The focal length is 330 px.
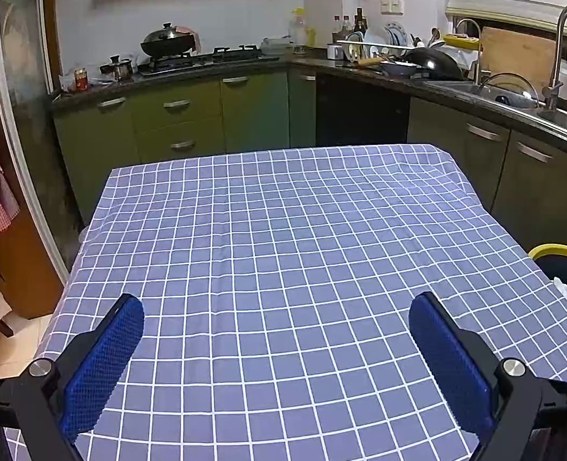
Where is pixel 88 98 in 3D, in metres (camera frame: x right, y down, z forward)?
(-0.903, -0.599, 1.242)

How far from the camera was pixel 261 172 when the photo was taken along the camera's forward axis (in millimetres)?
561

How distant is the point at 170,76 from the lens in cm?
138.9

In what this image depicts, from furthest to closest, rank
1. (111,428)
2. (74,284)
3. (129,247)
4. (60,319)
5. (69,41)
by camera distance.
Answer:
(69,41)
(129,247)
(74,284)
(60,319)
(111,428)

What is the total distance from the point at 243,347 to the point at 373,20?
6.408 ft

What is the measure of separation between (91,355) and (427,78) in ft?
4.43

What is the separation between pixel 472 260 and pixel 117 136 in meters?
1.54

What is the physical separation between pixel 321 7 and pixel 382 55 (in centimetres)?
89.7

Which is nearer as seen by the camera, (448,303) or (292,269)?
(448,303)

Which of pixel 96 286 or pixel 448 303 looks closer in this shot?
pixel 448 303

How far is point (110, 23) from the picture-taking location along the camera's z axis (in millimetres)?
1448

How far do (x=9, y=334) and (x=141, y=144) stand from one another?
1.11m

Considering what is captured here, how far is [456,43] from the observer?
3.990 feet

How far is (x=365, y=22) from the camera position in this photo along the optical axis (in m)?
1.61

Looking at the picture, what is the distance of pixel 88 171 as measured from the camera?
1.40 metres

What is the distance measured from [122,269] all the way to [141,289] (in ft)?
0.17

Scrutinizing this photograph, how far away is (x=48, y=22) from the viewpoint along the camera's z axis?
3.840 ft

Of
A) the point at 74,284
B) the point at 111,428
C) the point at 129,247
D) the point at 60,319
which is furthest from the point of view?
the point at 129,247

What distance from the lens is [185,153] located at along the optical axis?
160.3cm

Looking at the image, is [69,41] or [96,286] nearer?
[96,286]

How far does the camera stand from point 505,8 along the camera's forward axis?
3.171 feet

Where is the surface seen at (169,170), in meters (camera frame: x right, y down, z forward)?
(-0.204, -0.106, 0.559)

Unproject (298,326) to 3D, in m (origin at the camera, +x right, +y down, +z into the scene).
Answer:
(0.014, 0.090, 0.301)
